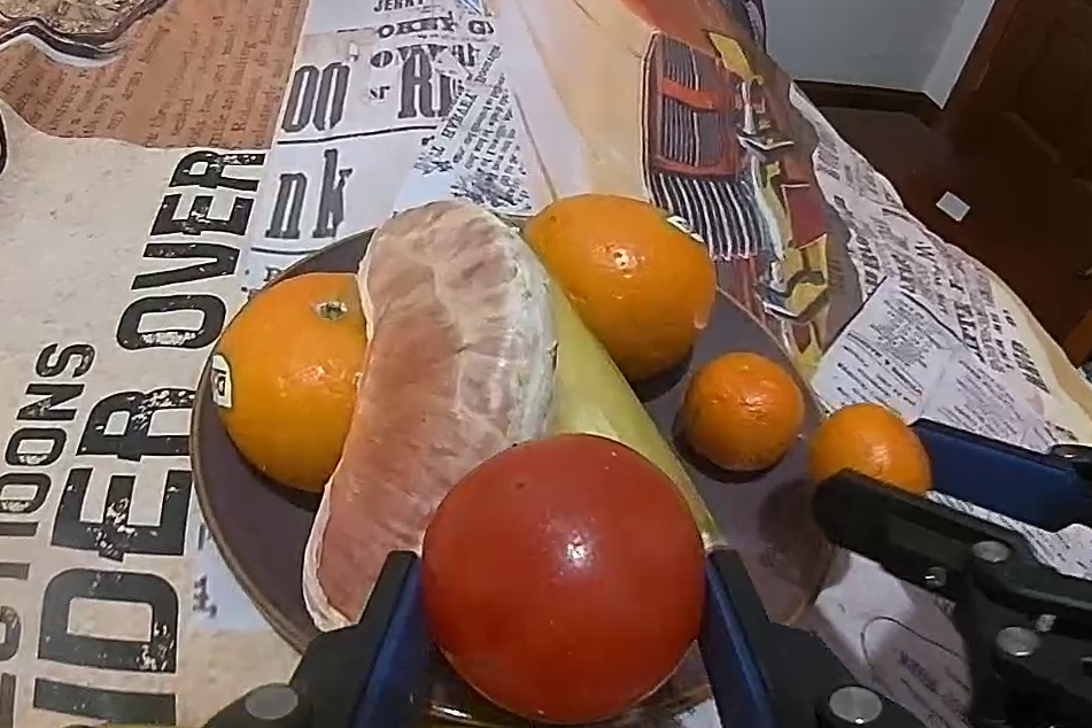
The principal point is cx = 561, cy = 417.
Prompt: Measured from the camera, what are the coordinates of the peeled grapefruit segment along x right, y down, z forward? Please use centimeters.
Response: [-2.7, 0.4, 14.9]

